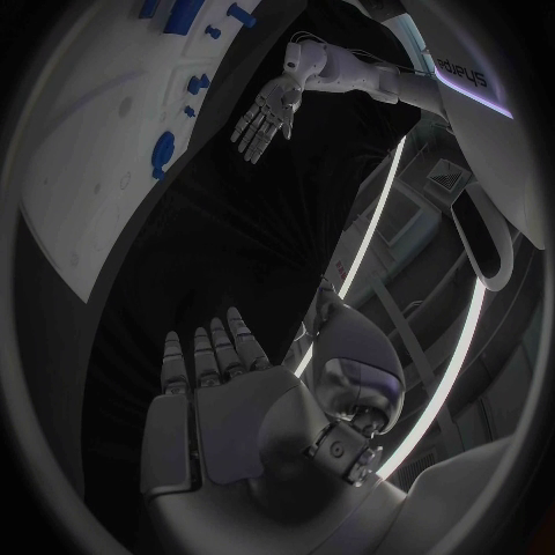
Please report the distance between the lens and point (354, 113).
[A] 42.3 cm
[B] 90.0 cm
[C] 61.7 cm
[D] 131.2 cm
[B]
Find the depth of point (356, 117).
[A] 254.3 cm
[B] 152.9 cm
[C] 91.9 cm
[C]
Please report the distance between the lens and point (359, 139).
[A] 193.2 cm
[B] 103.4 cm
[B]
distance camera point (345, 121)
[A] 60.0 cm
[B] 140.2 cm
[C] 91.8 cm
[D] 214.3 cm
[C]
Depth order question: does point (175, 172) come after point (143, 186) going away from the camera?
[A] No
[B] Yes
[B]
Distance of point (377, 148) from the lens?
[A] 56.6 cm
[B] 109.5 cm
[B]
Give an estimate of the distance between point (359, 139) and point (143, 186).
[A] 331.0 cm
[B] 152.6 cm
[B]
